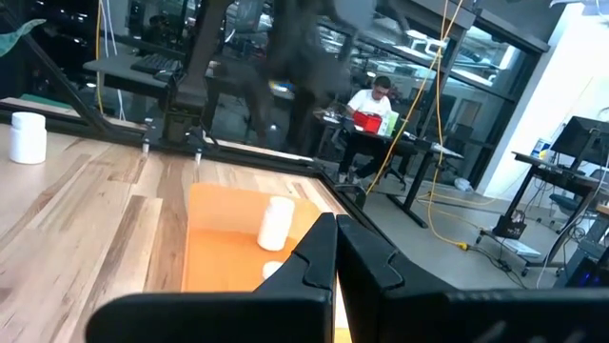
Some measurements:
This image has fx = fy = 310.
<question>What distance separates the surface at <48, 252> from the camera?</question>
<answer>32 centimetres</answer>
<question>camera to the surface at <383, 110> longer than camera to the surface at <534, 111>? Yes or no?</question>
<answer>no</answer>
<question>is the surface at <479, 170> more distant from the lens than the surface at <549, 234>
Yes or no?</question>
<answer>yes</answer>
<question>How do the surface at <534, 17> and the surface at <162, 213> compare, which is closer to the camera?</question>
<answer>the surface at <162, 213></answer>
